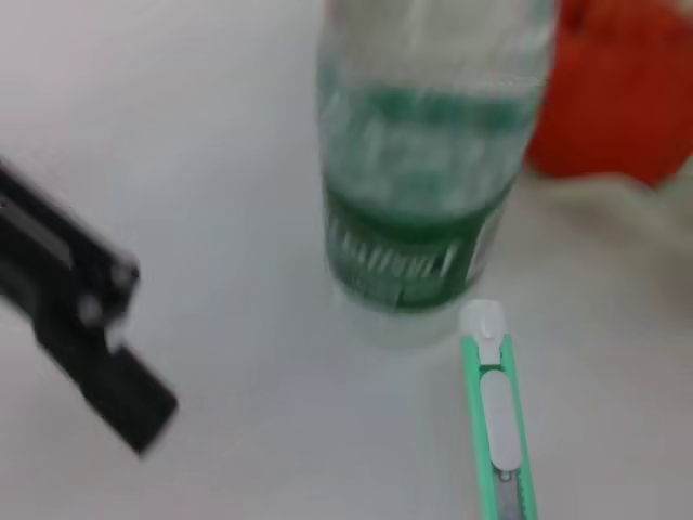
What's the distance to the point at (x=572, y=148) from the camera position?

Approximately 255 millimetres.

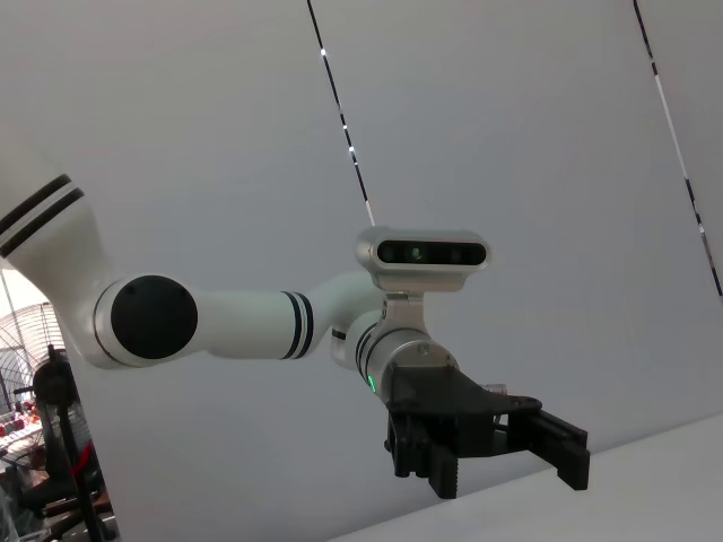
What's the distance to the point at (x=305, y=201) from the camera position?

Approximately 860 millimetres.

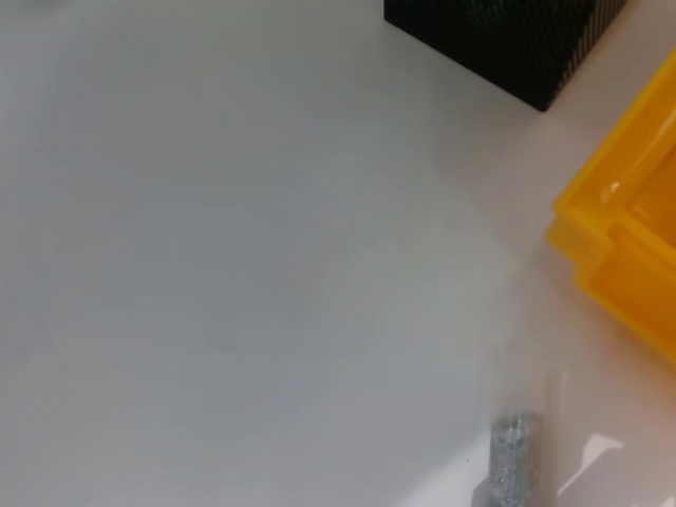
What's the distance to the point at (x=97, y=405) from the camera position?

Approximately 207 millimetres.

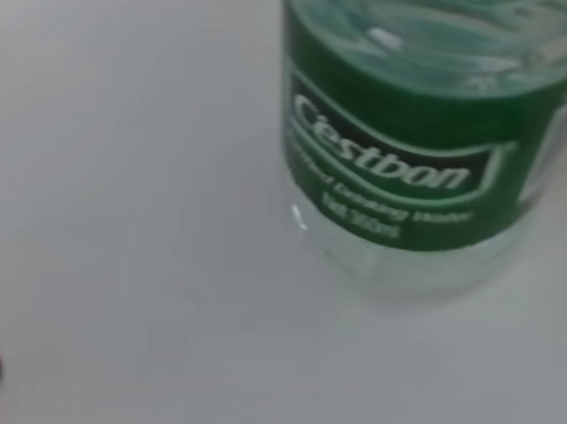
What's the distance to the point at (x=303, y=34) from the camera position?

Approximately 160 millimetres.

